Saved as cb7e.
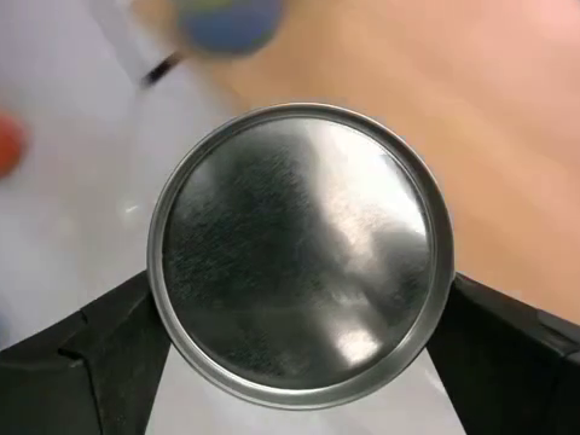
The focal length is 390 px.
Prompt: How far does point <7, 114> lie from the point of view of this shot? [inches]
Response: 14.6 inches.

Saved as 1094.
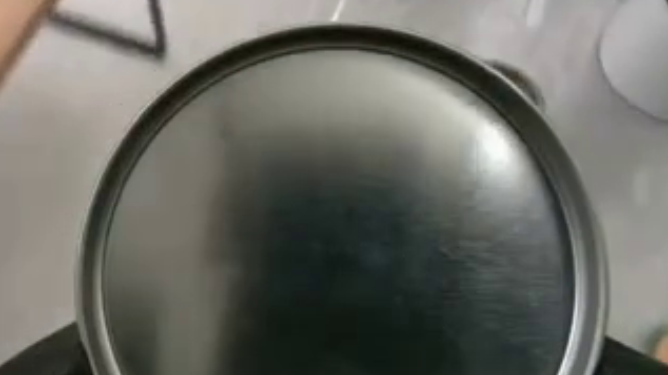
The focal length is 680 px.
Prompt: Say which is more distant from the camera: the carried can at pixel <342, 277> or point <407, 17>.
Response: Point <407, 17>.

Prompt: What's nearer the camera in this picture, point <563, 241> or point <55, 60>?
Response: Point <563, 241>.

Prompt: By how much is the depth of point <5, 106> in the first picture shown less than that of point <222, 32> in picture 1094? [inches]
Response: 4.7 inches.

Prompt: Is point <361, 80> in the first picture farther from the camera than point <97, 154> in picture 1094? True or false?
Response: False.

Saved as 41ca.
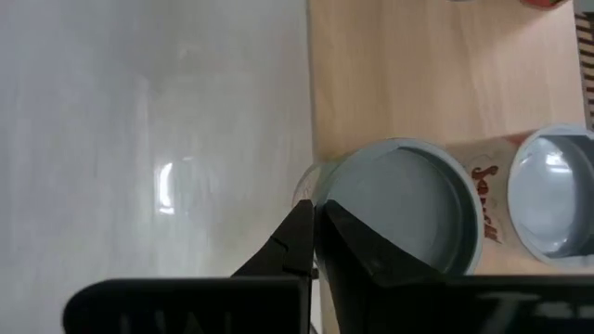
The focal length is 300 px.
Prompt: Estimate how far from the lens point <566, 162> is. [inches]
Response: 5.5 inches.

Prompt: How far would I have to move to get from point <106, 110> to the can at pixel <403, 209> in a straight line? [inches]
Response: 11.4 inches.

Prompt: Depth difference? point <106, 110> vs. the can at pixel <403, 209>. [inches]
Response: 6.7 inches.

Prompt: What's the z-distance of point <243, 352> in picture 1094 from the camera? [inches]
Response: 3.5 inches.

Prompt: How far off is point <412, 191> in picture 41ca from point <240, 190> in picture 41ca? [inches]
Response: 8.5 inches.

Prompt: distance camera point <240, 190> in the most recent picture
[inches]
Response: 12.1 inches.

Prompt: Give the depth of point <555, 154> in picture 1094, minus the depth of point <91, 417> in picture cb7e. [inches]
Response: 1.4 inches.

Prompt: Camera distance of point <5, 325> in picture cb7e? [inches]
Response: 13.1 inches.

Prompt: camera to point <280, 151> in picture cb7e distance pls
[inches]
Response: 3.5 inches.

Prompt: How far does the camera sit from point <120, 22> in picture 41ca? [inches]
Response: 11.6 inches.

